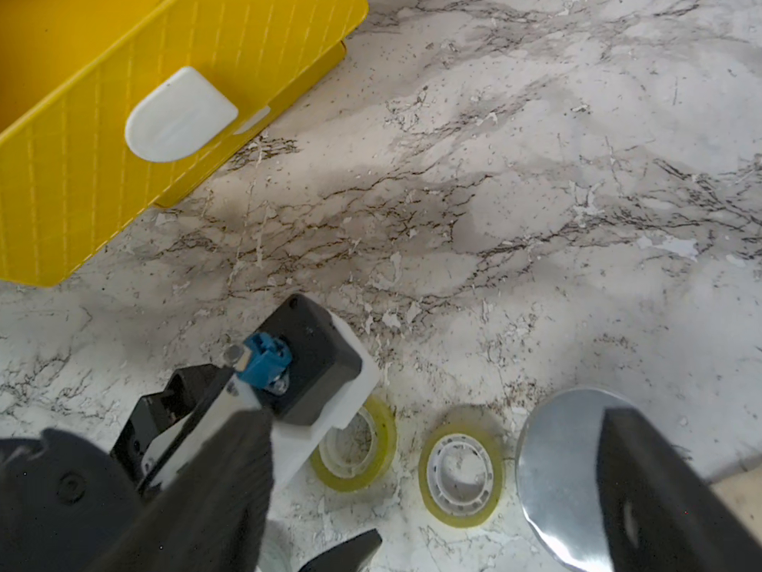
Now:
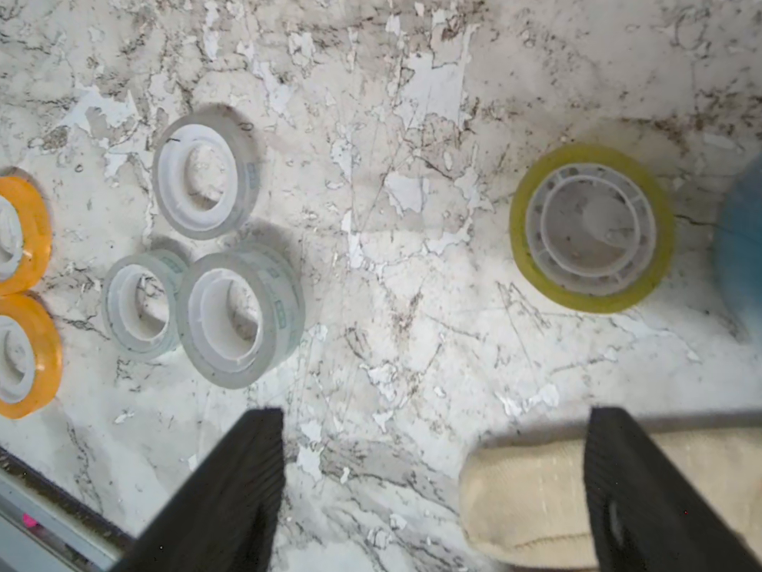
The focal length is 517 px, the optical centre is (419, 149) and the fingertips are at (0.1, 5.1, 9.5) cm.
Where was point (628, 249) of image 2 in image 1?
[484, 485]
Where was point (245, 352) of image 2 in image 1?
out of view
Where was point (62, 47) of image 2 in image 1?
[115, 412]
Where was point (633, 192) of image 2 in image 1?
[479, 448]
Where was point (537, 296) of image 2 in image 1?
[443, 527]
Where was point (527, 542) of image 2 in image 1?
out of view
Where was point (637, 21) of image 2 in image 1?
[470, 351]
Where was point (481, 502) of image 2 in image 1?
out of view
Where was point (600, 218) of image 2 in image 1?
[470, 469]
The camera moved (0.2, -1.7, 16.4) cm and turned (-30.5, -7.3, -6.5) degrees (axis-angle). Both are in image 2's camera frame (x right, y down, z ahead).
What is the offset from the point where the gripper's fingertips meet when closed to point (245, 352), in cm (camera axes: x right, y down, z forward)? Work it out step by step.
In image 1: out of view, so can't triangulate
Depth by eye ≈ 19.9 cm
Right of the camera ≈ -6.7 cm
Down from the camera ≈ 7.3 cm
Offset = (right, down, depth) - fingertips = (-6.7, 7.3, 19.9) - (0.1, 5.1, 9.5) = (-6.8, 2.2, 10.4) cm
Between the fingers? no
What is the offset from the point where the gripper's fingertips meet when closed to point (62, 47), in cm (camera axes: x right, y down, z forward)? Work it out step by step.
In image 1: (115, 412)
Lens distortion: small
Without the rotation = (115, 412) rotated by (30.5, 7.3, 6.5) degrees = (212, 85)
Disparity in x = 212 - 62 = 150 px
Pixels from centre = 212 - 419 = -207 px
Depth = (focal length * move right - pixels from centre * move ahead) / disparity = (517 * 0.2 - (-207) * 16.4) / 150 = (103.4 - (-3394.8)) / 150 = 3498.2 / 150 = 23.3 cm
Right of the camera ≈ -16.1 cm
Down from the camera ≈ -4.3 cm
Offset = (right, down, depth) - fingertips = (-16.1, -4.3, 23.3) - (0.1, 5.1, 9.5) = (-16.2, -9.4, 13.8) cm
Between the fingers? no
